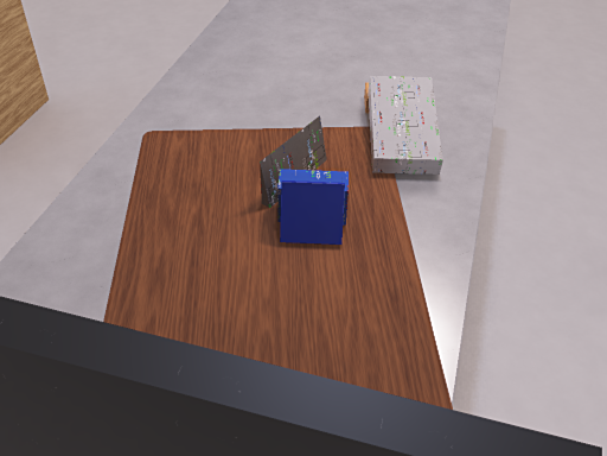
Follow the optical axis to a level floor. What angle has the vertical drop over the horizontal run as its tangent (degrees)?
~43°.
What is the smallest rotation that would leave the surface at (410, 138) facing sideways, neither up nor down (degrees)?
~80°.
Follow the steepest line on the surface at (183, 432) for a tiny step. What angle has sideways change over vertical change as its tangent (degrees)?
~0°.
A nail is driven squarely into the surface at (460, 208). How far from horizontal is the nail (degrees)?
~90°.
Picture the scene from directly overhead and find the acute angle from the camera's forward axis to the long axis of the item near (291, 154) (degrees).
~35°.
